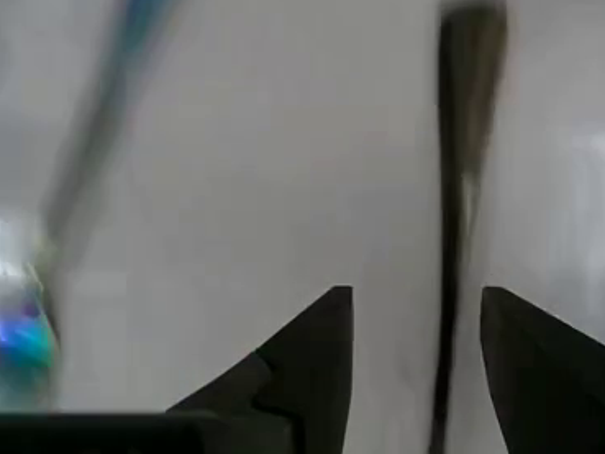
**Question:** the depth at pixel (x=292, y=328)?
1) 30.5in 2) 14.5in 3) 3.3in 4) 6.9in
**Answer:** 3

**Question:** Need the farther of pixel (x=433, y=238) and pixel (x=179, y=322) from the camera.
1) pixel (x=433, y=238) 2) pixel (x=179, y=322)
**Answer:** 2

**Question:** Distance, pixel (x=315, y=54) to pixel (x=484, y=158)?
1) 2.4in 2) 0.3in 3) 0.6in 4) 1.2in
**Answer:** 1

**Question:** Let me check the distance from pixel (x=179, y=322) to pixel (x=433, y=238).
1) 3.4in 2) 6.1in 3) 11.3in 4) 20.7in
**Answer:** 1

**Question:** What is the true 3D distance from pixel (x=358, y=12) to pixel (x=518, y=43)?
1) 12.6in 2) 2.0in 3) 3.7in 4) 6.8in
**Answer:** 2

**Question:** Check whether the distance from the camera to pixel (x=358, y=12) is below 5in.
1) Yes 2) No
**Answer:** 2

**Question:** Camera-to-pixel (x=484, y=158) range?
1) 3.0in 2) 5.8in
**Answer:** 2

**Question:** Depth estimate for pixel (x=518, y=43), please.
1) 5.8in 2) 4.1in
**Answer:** 1

